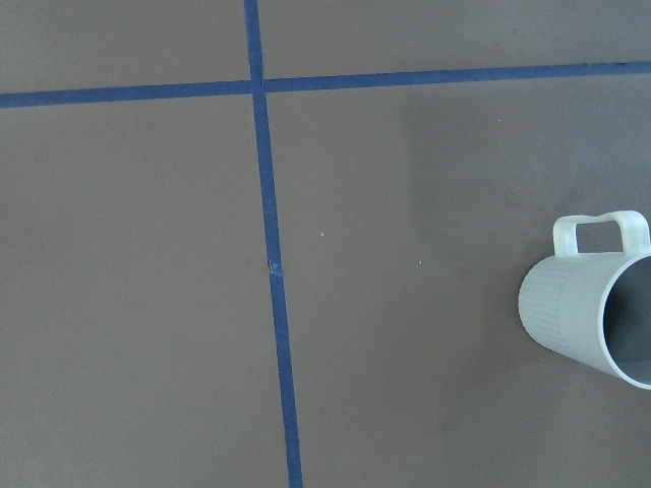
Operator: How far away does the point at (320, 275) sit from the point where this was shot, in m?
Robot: 0.353 metres
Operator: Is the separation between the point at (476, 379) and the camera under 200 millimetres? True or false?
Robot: false
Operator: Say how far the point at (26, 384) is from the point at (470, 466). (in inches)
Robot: 13.0 inches
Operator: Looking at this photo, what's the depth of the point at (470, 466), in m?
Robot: 0.366 metres
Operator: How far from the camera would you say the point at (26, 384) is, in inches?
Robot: 12.8 inches
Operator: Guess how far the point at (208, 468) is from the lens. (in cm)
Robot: 34.0 centimetres
